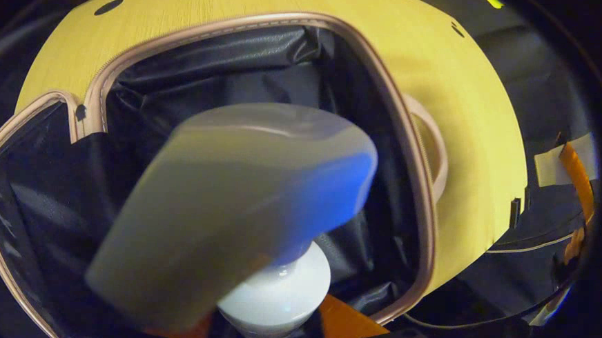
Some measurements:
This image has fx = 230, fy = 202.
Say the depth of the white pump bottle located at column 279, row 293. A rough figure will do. 0.09 meters
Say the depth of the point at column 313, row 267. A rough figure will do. 0.09 meters
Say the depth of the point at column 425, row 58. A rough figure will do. 0.30 meters
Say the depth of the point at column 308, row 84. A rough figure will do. 0.22 meters
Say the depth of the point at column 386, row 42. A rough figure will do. 0.28 meters
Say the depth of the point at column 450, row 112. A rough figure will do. 0.31 meters
